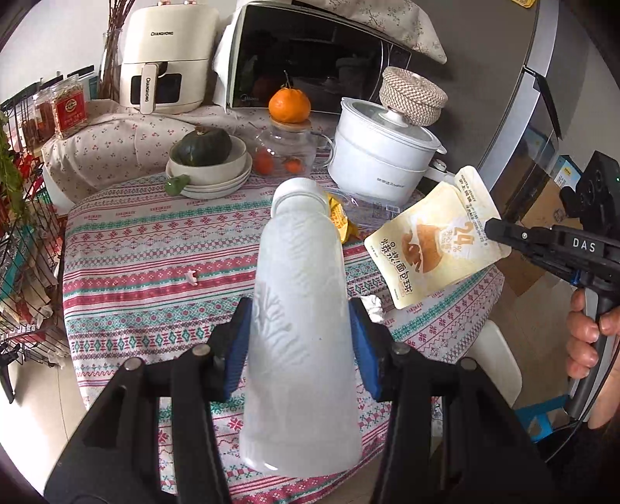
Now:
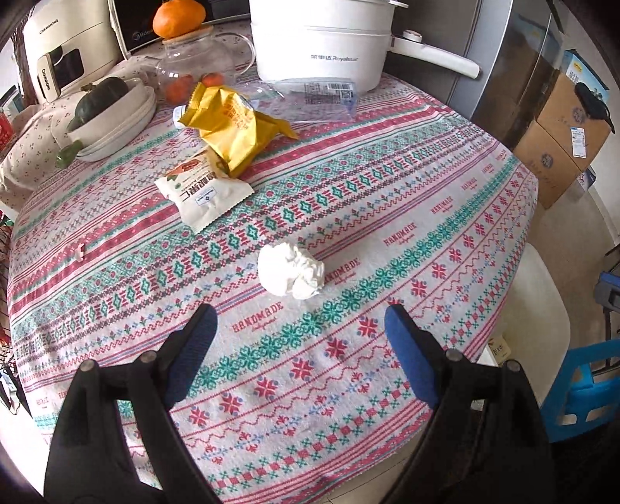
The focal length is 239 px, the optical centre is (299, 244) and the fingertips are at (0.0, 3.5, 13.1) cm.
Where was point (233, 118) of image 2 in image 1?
[334, 220]
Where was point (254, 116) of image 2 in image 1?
[347, 222]
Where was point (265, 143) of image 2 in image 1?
[346, 239]
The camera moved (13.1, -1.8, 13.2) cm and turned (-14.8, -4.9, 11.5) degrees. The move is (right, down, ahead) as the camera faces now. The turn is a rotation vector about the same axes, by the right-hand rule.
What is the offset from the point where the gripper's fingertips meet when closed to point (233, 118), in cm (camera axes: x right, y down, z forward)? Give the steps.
In image 1: (334, 220)
Lens distortion: too large to triangulate
Depth by eye ≈ 21.5 cm
Right of the camera ≈ -6.9 cm
Down from the camera ≈ -13.0 cm
Offset = (right, down, depth) − fingertips = (-6.9, -13.0, 21.5) − (0.0, 3.5, 13.1) = (-6.9, -16.5, 8.4) cm
Between the fingers? no
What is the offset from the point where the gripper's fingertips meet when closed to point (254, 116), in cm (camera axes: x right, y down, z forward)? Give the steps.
In image 1: (347, 222)
Lens distortion: too large to triangulate
Depth by eye ≈ 20.6 cm
Right of the camera ≈ -4.4 cm
Down from the camera ≈ -12.4 cm
Offset = (right, down, depth) − fingertips = (-4.4, -12.4, 20.6) − (0.0, 3.5, 13.1) = (-4.4, -15.9, 7.5) cm
Between the fingers? no
